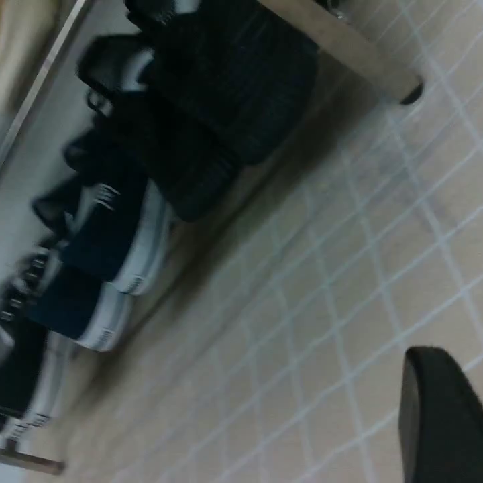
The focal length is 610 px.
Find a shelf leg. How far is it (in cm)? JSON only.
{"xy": [348, 46], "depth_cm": 40.4}
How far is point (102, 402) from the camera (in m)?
0.726
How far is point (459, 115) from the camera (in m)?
0.387
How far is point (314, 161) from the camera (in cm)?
52.2
